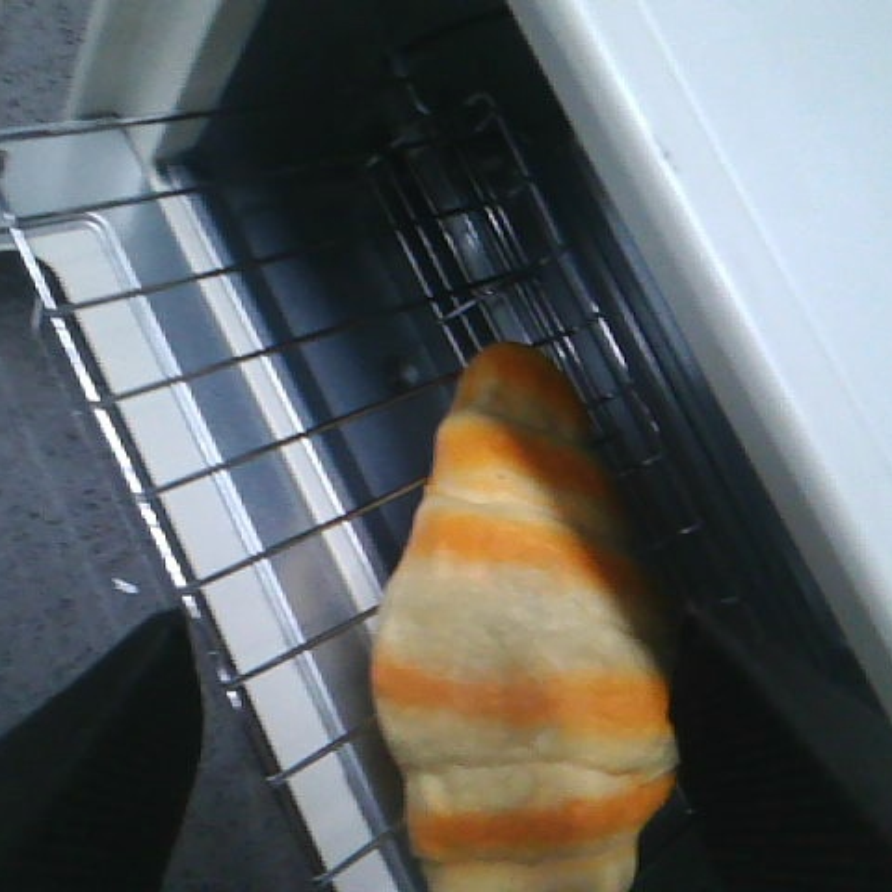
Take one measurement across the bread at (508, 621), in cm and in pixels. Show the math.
True span ≈ 6.9 cm
Edges: (377, 634), (656, 608)
Apparent span = sqrt((656 - 377)^2 + (634 - 608)^2) = 280 px
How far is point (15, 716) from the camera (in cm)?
24.1
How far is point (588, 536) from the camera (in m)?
0.22
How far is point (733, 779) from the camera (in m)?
0.10
